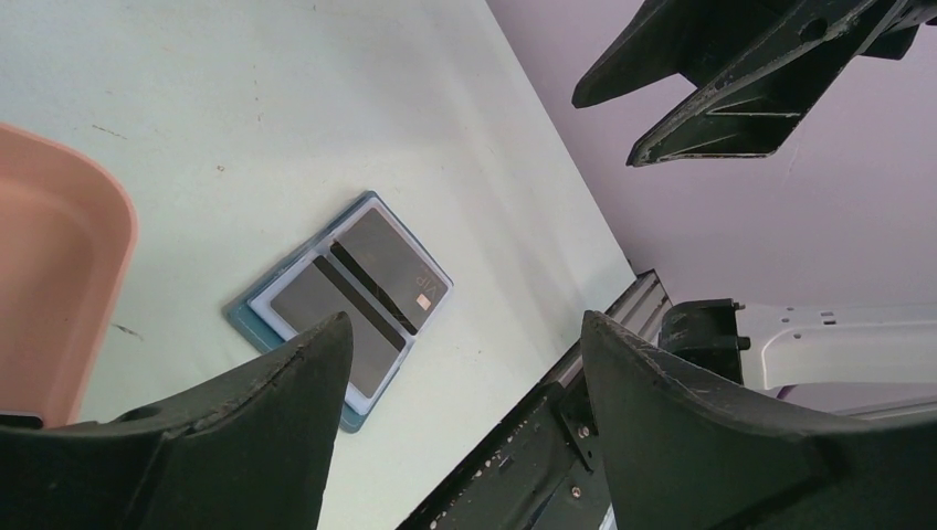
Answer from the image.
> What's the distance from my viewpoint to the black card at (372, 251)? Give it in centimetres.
Around 34 centimetres.
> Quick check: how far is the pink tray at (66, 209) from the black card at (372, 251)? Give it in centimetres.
Around 17 centimetres.
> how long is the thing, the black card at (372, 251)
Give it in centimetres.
Around 9 centimetres.
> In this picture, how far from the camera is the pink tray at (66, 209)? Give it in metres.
Around 0.22 metres.
